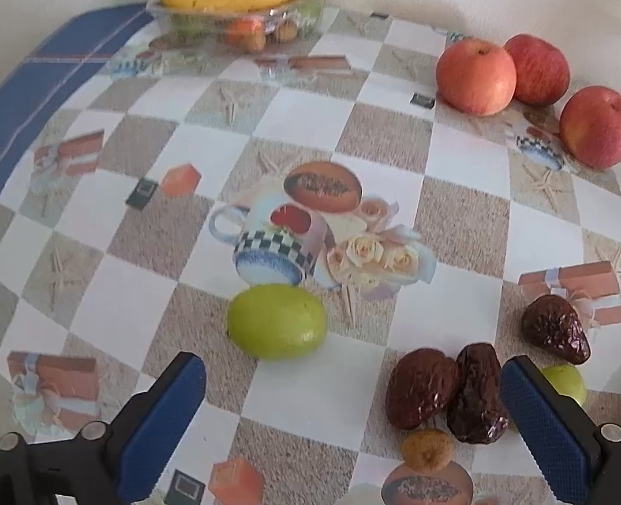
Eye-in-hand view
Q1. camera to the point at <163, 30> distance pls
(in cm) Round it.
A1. The point at <163, 30> has a depth from the camera of 35 cm.

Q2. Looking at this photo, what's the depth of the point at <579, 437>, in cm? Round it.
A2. The estimated depth of the point at <579, 437> from the camera is 6 cm.

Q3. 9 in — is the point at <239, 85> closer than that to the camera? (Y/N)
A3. N

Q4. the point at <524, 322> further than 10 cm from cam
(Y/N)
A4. Y

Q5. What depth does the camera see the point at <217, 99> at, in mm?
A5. The distance from the camera to the point at <217, 99> is 284 mm.

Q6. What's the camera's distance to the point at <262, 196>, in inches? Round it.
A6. The point at <262, 196> has a depth from the camera of 9 in.

